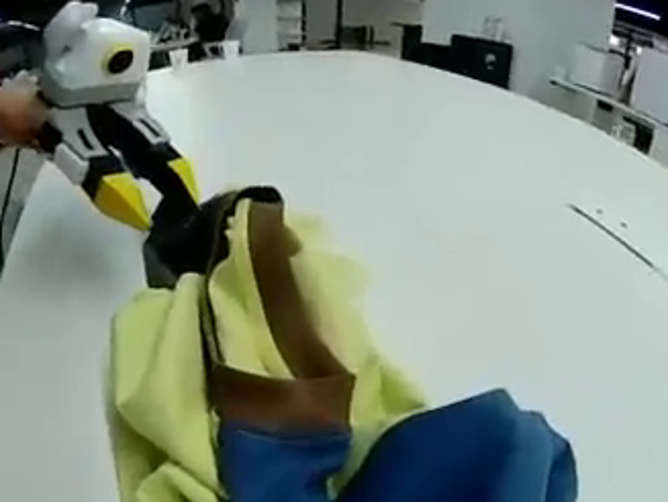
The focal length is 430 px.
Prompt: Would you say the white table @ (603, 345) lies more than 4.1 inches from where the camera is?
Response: Yes.

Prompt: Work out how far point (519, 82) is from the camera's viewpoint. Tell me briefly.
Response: Maybe 96.1 inches.

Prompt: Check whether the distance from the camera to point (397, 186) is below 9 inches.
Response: No.

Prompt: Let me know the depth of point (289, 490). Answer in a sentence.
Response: I'd estimate 4.8 inches.

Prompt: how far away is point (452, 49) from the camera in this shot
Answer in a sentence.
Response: I'd estimate 100.0 inches.

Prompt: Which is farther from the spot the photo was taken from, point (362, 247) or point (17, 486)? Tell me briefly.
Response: Point (362, 247).

